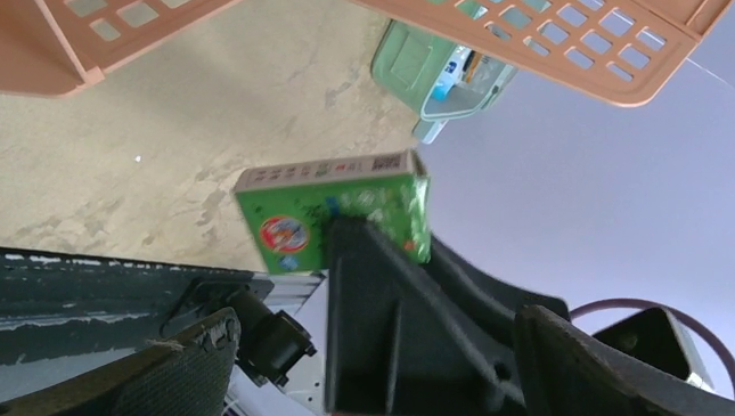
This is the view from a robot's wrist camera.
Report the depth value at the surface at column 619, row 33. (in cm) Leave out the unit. 26.1
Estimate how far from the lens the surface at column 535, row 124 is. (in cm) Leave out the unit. 90.3
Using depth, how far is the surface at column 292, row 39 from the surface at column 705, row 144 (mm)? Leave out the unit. 762
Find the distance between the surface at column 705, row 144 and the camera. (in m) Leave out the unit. 0.818
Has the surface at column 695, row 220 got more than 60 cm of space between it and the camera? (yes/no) yes
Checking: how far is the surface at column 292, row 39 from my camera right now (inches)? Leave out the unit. 17.6
